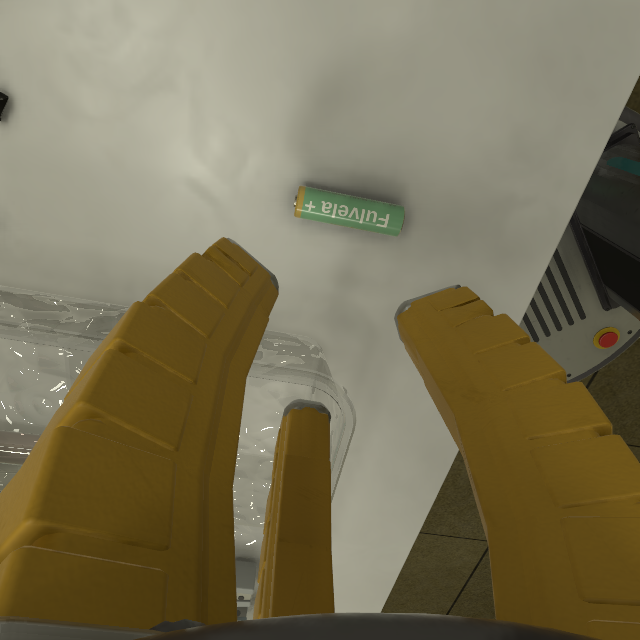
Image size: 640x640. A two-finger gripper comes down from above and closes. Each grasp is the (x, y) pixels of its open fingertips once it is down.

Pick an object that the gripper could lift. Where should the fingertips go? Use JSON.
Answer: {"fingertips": [[339, 245], [357, 168]]}

